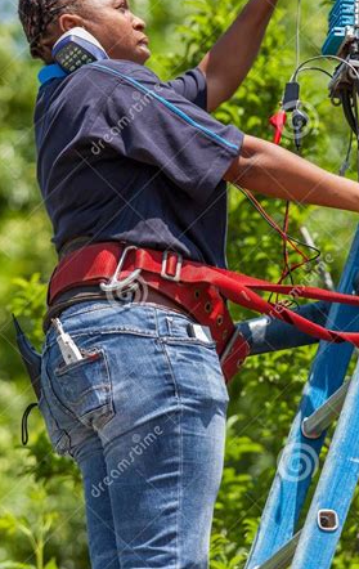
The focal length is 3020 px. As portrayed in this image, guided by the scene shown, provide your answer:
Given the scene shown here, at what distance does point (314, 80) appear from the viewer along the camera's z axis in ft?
51.3

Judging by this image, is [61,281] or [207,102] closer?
[61,281]

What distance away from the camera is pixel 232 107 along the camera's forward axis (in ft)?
45.7

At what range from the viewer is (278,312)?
7.87m

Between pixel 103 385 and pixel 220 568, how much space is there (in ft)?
16.2

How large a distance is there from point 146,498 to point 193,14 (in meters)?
7.90

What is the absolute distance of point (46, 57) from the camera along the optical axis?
8465mm

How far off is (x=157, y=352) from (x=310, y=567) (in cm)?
63

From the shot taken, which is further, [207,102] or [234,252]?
[234,252]

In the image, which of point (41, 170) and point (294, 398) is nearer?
point (41, 170)

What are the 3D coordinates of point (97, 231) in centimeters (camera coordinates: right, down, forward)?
(-21, -13, 761)

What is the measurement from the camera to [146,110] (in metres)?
7.54

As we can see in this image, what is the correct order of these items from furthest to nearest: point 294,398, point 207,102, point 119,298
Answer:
point 294,398 → point 207,102 → point 119,298

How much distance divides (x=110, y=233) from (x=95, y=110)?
313mm

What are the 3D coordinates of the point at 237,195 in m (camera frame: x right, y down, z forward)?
(0.27, -0.42, 14.11)

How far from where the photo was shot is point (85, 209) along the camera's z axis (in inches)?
302

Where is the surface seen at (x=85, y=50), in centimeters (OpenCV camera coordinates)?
(-25, -62, 800)

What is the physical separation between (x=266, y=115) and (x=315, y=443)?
230 inches

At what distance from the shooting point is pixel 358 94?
8367 millimetres

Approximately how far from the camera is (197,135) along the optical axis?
7.54m

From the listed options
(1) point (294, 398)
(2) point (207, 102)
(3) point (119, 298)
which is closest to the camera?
(3) point (119, 298)

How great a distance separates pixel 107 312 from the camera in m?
7.36

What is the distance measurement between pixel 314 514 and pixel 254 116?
6.99 meters
